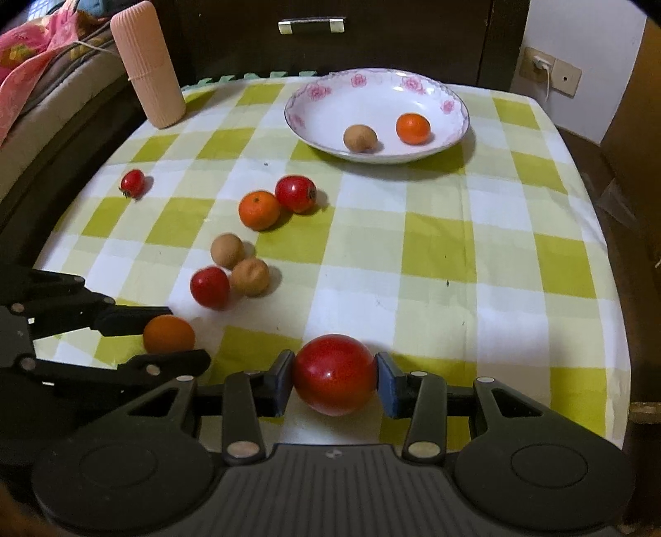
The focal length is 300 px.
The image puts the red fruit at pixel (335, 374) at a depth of 119 millimeters.
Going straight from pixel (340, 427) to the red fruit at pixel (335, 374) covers 66 millimeters.
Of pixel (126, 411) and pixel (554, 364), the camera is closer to pixel (126, 411).
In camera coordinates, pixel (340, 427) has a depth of 165 millimeters.
